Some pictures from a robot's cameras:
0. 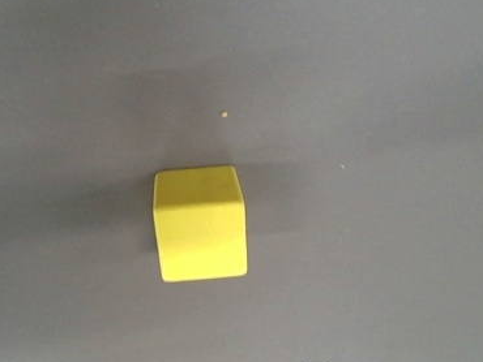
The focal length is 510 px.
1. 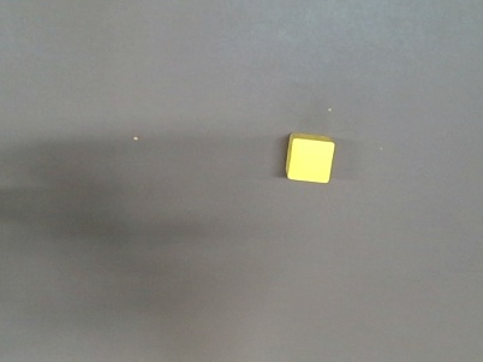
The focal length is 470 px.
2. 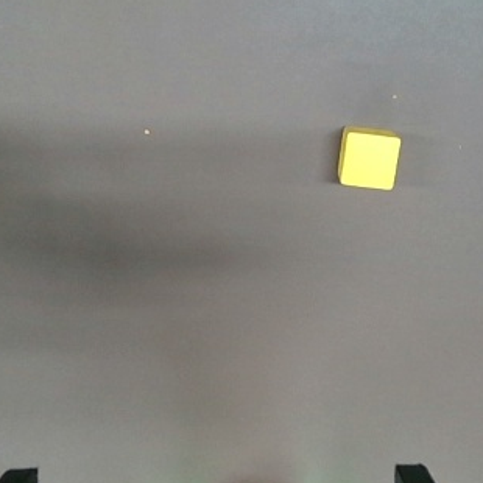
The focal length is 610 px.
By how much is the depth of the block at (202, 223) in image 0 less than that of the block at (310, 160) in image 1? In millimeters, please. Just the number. 274
